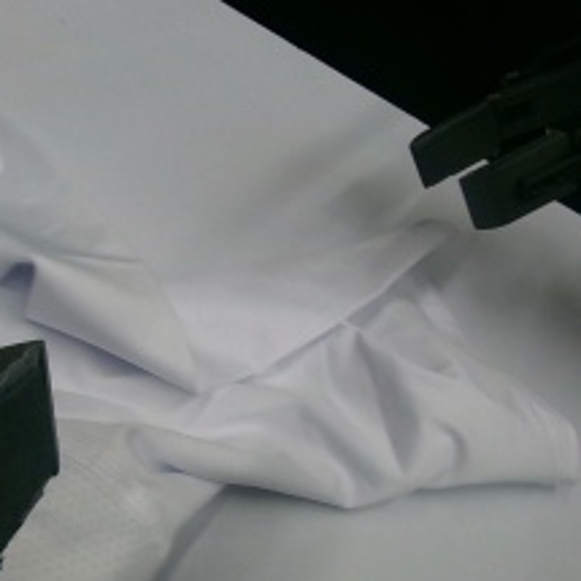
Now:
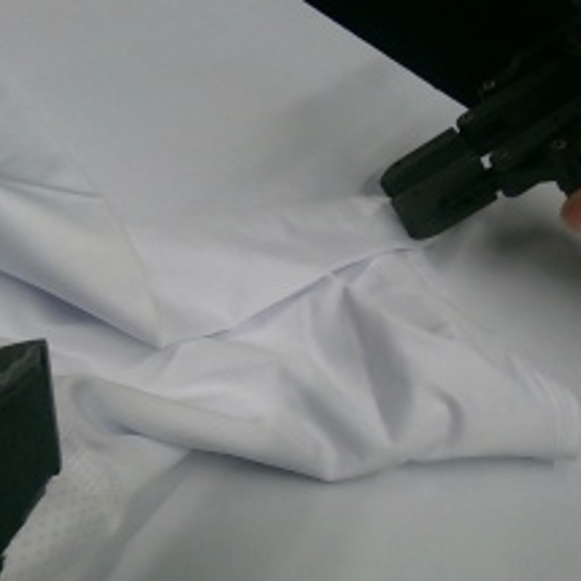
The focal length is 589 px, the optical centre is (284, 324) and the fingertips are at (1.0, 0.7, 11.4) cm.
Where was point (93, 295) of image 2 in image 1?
[137, 349]
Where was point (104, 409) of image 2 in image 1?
[152, 451]
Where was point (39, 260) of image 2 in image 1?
[91, 321]
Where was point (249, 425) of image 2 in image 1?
[275, 460]
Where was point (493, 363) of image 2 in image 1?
[494, 398]
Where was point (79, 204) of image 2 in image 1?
[124, 270]
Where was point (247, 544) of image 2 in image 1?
[277, 567]
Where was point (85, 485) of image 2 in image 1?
[140, 517]
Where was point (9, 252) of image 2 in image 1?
[66, 315]
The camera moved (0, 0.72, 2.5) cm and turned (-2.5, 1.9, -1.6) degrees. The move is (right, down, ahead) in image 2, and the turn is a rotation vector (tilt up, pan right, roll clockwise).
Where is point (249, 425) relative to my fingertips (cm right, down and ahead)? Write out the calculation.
Same point in image 1: (275, 460)
Lens distortion: small
Without the rotation = (275, 460) rotated by (2.5, -1.9, 1.6) degrees = (252, 433)
Parallax in y = 433 - 425 = 8 px, too small to triangulate
Estimated depth ≈ 16.7 cm
Right of the camera = (x - centre x) × depth / focal length = (249 - 284) × 16.7 / 589 = -1.0 cm
Down from the camera = (y - centre y) × depth / focal length = (425 - 324) × 16.7 / 589 = 2.9 cm
Offset = (right, down, depth) - fingertips = (-1.0, 2.9, 16.7) - (1.0, 0.7, 11.4) = (-2.0, 2.2, 5.3) cm
Between the fingers? no
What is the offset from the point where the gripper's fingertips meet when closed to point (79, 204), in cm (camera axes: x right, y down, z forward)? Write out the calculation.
Same point in image 1: (124, 270)
Lens distortion: small
Without the rotation = (124, 270) rotated by (2.5, -1.9, 1.6) degrees = (104, 239)
Parallax in y = 239 - 204 = 35 px
Pixels from centre = 239 - 324 = -85 px
Depth = (focal length × move down - pixels from centre × move ahead) / parallax = (589 × 0.72 - (-85) × 2.5) / 35 = (424.08 - (-212.5)) / 35 = 636.58 / 35 = 18.2 cm
Right of the camera = (x - centre x) × depth / focal length = (79 - 284) × 18.2 / 589 = -6.3 cm
Down from the camera = (y - centre y) × depth / focal length = (204 - 324) × 18.2 / 589 = -3.7 cm
Offset = (right, down, depth) - fingertips = (-6.3, -3.7, 18.2) - (1.0, 0.7, 11.4) = (-7.3, -4.4, 6.8) cm
Between the fingers? no
